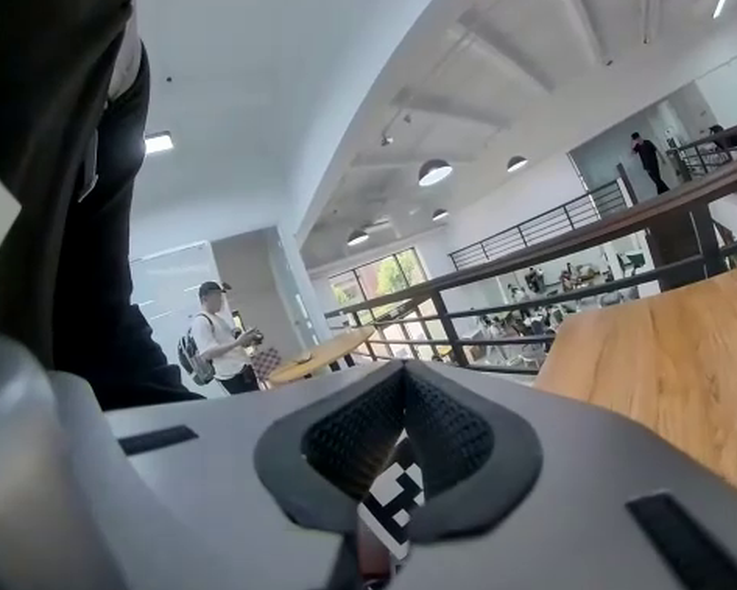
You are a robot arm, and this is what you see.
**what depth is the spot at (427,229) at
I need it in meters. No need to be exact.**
That's 6.78 m.

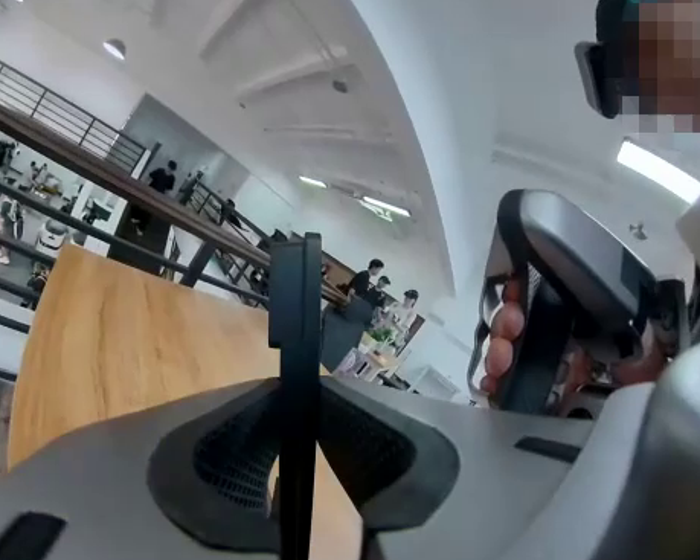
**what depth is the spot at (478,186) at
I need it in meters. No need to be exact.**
That's 2.77 m.

